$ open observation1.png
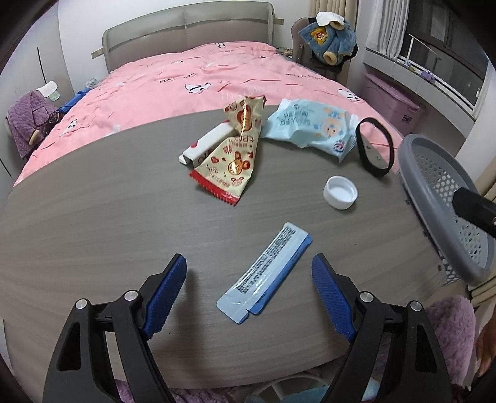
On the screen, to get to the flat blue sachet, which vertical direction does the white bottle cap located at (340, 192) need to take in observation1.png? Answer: Down.
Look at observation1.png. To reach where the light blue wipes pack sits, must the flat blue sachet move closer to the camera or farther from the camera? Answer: Farther.
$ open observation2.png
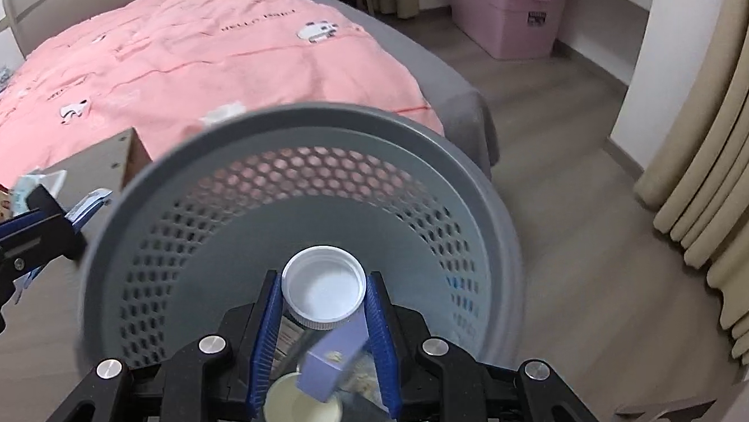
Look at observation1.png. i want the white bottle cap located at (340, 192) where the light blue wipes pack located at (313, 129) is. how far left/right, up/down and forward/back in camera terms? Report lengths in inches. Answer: 0.5 inches left / 2.8 inches up / 0.9 inches forward.
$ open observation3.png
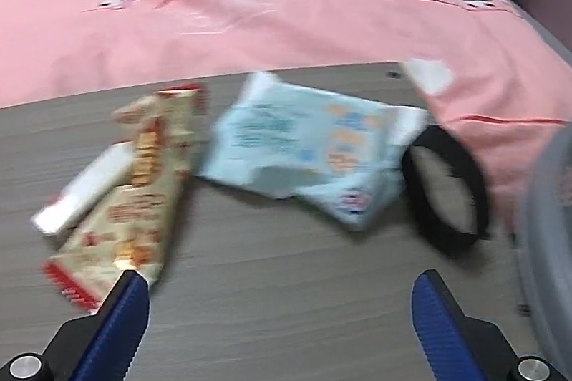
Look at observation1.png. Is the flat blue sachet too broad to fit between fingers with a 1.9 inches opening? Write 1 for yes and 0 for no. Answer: 0
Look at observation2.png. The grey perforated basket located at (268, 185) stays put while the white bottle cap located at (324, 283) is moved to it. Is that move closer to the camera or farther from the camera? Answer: Farther.
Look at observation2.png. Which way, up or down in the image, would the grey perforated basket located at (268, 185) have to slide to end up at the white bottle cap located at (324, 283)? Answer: Down.
